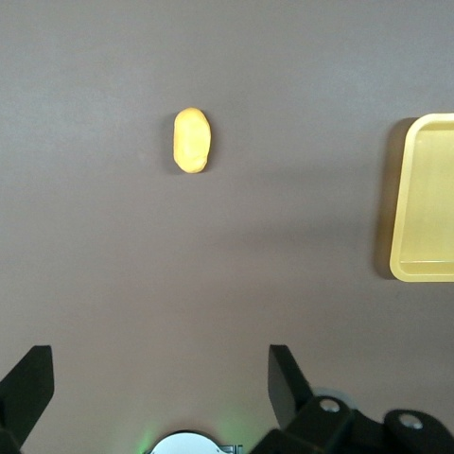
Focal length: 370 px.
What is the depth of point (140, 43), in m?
0.541
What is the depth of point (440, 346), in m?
0.633
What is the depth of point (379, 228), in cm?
59.0
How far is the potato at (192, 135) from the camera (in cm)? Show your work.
True size: about 9.2 cm
Edges: (192, 108), (192, 173)
Apparent size = 173 - 108 = 65 px
Depth = focal length * true size / apparent size = 370 * 9.2 / 65 = 52.4 cm
